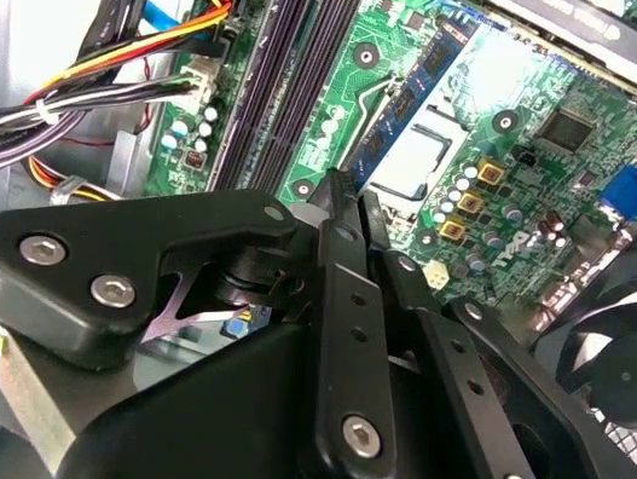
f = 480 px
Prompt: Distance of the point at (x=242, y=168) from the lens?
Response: approx. 0.246 m

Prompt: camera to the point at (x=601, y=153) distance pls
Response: approx. 0.239 m

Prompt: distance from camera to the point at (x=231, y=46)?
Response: approx. 0.210 m

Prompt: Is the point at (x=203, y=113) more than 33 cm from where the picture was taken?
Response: no

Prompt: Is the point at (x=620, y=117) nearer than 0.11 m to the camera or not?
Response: no

